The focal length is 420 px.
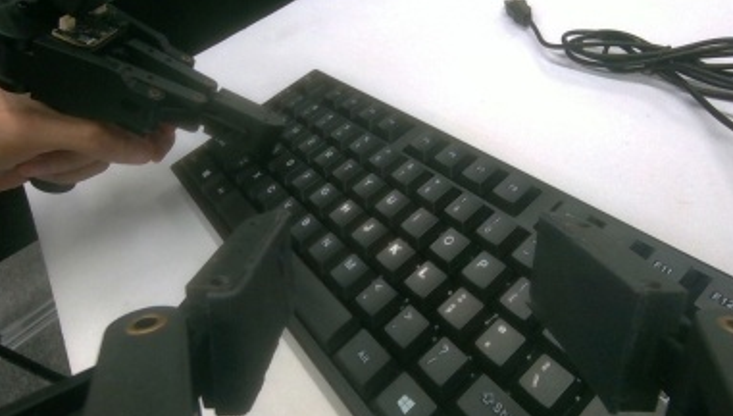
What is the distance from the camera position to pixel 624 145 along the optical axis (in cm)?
22.0

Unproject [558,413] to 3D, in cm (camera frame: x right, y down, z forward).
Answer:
(6.0, 6.4, 12.7)

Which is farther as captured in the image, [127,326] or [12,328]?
[12,328]

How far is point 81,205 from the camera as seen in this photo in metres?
0.31

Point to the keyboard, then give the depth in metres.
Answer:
[401, 218], 0.198 metres

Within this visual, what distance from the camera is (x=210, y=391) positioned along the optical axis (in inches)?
2.73

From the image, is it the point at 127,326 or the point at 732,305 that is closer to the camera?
the point at 127,326

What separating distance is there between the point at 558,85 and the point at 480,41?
86mm

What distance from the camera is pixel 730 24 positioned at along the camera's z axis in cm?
26.5

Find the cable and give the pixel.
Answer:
[670,52]

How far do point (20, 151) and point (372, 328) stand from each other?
0.684ft

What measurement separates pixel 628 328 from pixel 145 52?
0.835 feet

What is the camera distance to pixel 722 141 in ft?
0.67

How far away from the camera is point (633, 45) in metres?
0.25

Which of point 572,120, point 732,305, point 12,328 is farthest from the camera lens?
point 12,328

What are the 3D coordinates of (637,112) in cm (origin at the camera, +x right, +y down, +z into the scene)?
(15.4, -5.4, 23.3)

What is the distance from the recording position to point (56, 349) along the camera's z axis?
1.04 m

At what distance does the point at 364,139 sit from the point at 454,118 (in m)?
0.07

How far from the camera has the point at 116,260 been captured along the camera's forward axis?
10.11 inches
